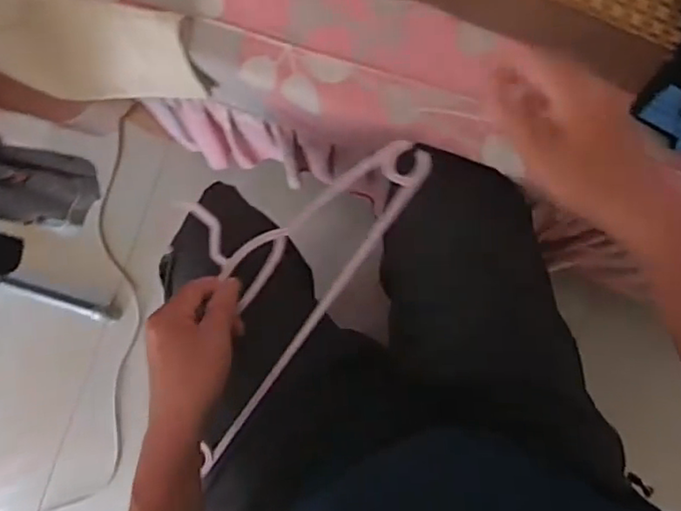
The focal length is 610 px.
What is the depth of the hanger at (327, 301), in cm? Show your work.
Endpoints: (430, 158), (201, 471)
Physical span: about 35.7 cm
Span in the image = sqrt((430 - 201)^2 + (471 - 158)^2) = 388 px
Depth = focal length * physical span / span in the image = 610 * 35.7 / 388 = 56.1 cm
